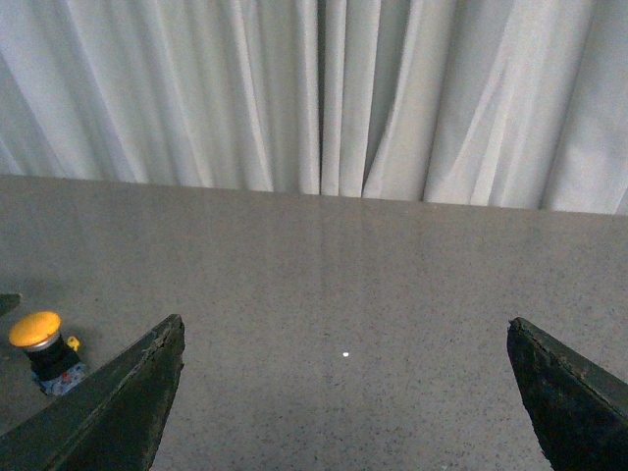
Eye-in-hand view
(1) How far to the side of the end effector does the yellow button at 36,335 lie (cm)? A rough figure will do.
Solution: 24 left
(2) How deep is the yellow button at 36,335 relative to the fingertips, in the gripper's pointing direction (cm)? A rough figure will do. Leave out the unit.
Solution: 16
